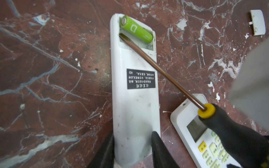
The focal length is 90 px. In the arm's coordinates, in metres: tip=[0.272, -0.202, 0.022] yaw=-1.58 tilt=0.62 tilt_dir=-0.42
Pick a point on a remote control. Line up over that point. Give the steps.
Remote control: at (135, 110)
Where the gripper would land: (133, 138)
Error right in the picture ~ -0.001 m
Error up in the picture ~ 0.027 m
Picture right, in the arm's axes = (cos(yaw), sin(yaw)) = (cos(-1.58), sin(-1.58)) = (-0.009, -1.000)
Picture up, in the arm's axes = (-sin(yaw), cos(yaw)) = (1.000, -0.009)
Move = error right * picture right + error up * picture up = -0.001 * (-0.009, -1.000) + 0.027 * (1.000, -0.009) = (0.027, 0.001) m
New position = tip + move = (0.272, -0.202) + (0.027, 0.001) = (0.299, -0.201) m
Distance to move = sqrt(0.027**2 + 0.001**2) = 0.027 m
Already lined up (within 0.02 m)? 0.027 >= 0.02, so no
